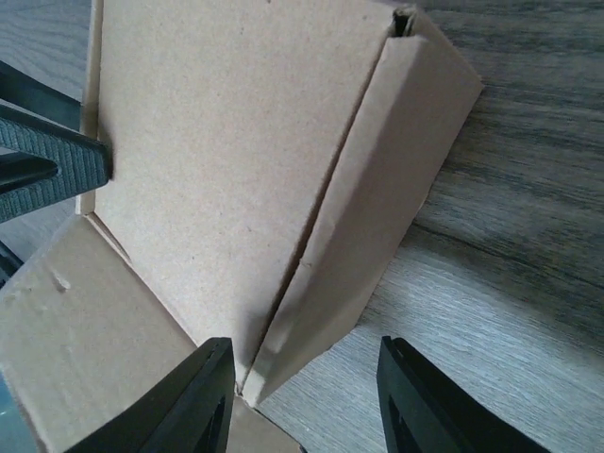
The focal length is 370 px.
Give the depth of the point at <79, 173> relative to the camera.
0.130 m.
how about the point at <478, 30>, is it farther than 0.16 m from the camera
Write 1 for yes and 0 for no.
0
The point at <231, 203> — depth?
0.093 m.
